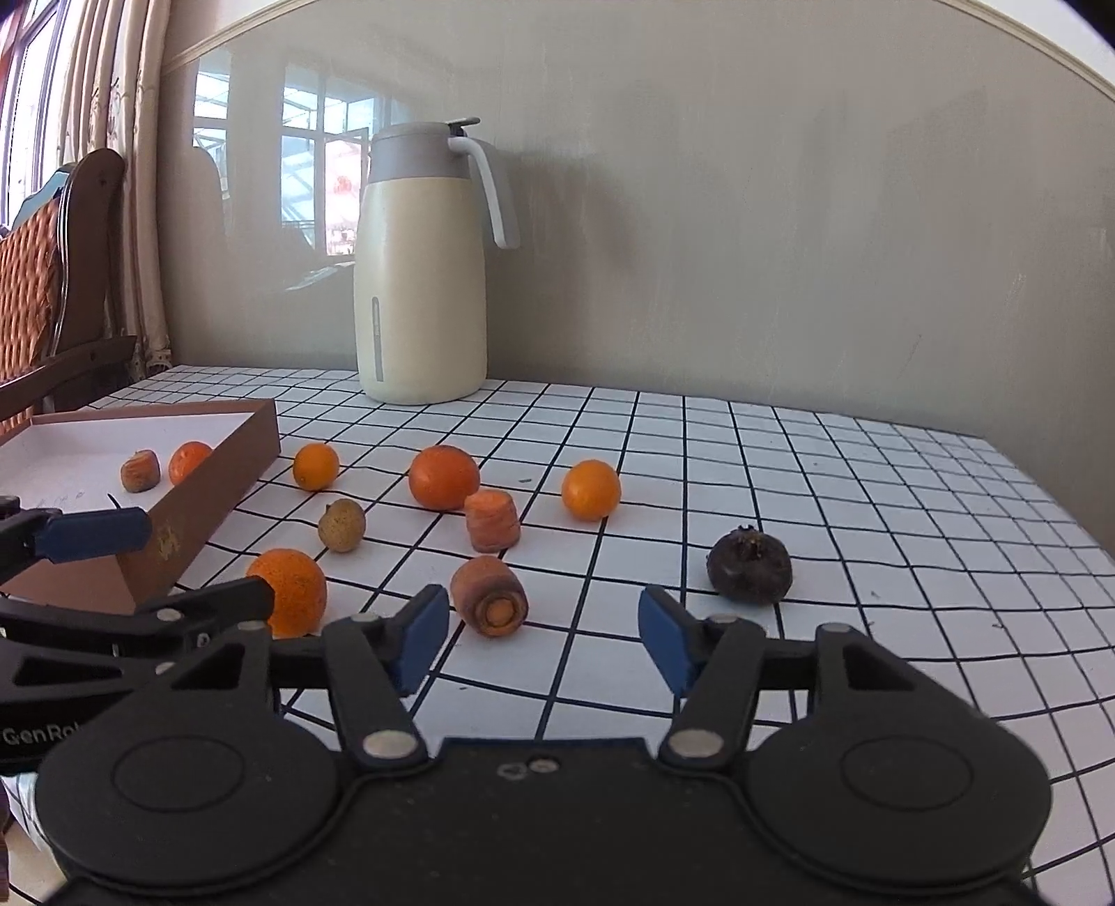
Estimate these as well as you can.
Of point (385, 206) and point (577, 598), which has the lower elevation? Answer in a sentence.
Of point (385, 206) and point (577, 598), point (577, 598) is lower.
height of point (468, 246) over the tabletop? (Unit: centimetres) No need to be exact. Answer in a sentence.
Point (468, 246) is 15cm above the tabletop.
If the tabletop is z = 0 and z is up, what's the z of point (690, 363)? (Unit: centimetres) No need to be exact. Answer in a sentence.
Point (690, 363) is 3cm above the tabletop.
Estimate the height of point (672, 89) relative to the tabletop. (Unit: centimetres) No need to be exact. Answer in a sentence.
Measured up from the tabletop, point (672, 89) is at 33cm.
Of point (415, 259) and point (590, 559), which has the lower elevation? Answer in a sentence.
The one that's lower is point (590, 559).
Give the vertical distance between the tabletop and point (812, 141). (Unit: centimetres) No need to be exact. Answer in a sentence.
Point (812, 141) is 29cm above the tabletop.
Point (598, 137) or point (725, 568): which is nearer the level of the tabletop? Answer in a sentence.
Of point (598, 137) and point (725, 568), point (725, 568) is lower.
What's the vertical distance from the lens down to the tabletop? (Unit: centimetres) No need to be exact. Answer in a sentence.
The lens's height over the tabletop is 16cm.
